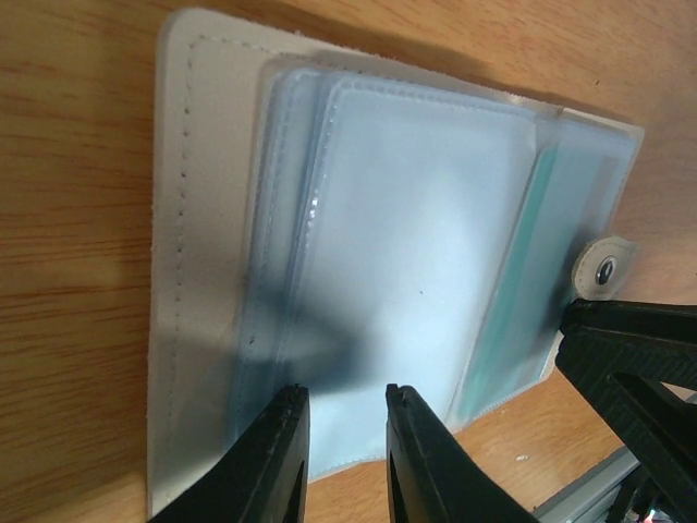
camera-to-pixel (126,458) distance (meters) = 0.082
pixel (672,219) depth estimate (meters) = 0.207
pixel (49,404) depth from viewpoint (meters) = 0.070
